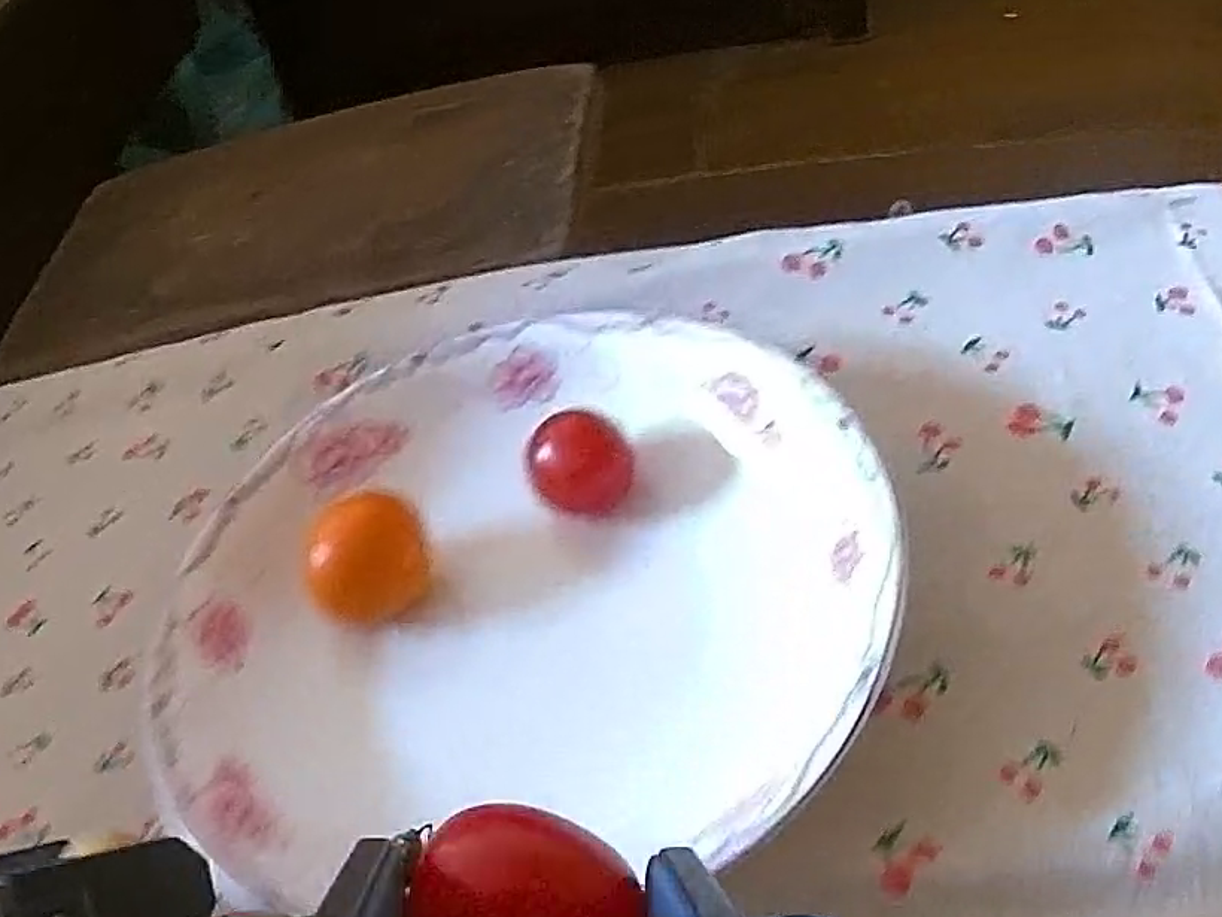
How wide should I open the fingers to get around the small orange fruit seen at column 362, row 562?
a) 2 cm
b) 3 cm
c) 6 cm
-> b
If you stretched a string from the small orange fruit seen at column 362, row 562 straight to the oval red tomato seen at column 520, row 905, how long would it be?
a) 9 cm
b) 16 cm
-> b
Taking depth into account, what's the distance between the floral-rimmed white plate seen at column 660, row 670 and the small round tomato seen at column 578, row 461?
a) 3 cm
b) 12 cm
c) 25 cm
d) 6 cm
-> d
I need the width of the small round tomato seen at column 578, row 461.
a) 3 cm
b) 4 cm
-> a
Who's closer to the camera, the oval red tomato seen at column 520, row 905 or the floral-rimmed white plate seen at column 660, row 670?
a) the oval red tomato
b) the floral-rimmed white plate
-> a
